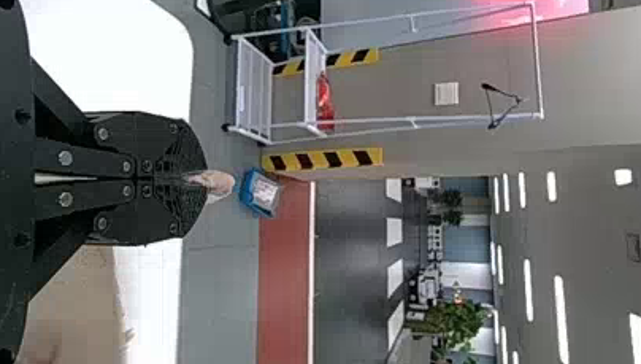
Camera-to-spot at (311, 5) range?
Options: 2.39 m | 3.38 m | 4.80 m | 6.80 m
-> 2.39 m
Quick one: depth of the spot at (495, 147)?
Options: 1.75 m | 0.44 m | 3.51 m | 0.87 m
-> 1.75 m
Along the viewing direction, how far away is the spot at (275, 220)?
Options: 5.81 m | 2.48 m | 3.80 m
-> 2.48 m
